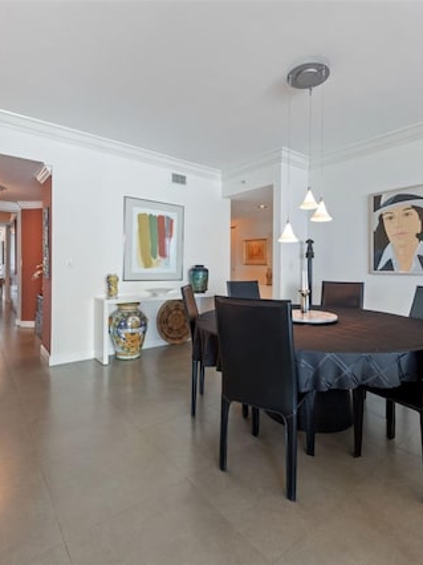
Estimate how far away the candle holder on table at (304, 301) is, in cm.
257.0
